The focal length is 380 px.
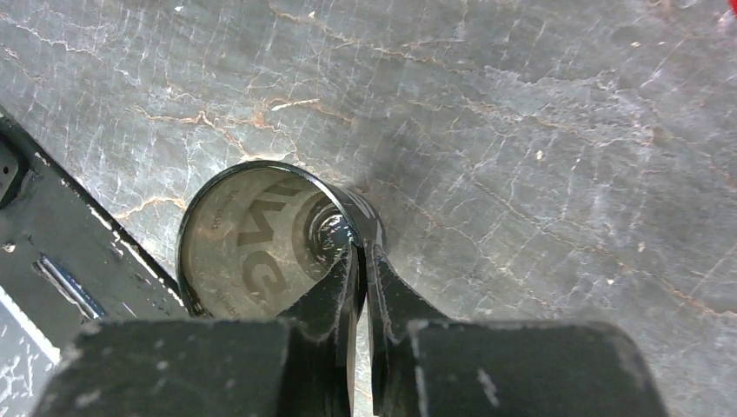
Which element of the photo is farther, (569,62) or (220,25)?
(220,25)

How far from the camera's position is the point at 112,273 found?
29.5 centimetres

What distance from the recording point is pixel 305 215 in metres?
0.22

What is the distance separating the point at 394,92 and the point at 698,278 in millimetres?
196

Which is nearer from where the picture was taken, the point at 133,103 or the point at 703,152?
the point at 703,152

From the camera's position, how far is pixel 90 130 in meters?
0.30

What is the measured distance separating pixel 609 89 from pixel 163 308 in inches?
13.01

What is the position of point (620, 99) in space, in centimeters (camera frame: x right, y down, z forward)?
(13.8, -6.0, 20.3)

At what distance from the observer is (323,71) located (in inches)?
9.66

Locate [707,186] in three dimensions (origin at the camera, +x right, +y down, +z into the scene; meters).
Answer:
(0.177, -0.012, 0.194)

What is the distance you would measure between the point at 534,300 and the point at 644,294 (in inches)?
2.21

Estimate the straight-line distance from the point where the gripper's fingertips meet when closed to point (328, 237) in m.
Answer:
0.09

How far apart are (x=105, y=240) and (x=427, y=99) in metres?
0.27

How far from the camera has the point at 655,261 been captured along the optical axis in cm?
20.1

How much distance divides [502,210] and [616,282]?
7.2 centimetres

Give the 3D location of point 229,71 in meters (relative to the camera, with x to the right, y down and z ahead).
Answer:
(-0.096, -0.097, 0.263)

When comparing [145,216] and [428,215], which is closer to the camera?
[428,215]

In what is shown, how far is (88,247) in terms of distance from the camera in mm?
300

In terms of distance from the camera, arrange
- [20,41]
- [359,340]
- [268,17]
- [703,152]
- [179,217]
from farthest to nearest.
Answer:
[20,41]
[179,217]
[268,17]
[703,152]
[359,340]

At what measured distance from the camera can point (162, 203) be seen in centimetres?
28.2

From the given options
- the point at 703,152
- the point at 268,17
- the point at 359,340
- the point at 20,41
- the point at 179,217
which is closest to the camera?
the point at 359,340

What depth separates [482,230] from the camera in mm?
223

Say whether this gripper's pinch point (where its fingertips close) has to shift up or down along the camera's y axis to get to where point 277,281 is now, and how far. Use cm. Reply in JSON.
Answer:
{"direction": "down", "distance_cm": 2.1}

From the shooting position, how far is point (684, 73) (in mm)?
195

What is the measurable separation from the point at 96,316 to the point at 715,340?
410 mm

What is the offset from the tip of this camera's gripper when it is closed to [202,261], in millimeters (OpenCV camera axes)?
(-72, 7, 18)

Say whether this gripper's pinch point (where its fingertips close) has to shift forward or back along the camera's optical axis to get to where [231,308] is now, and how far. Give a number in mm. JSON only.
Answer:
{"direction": "forward", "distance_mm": 23}
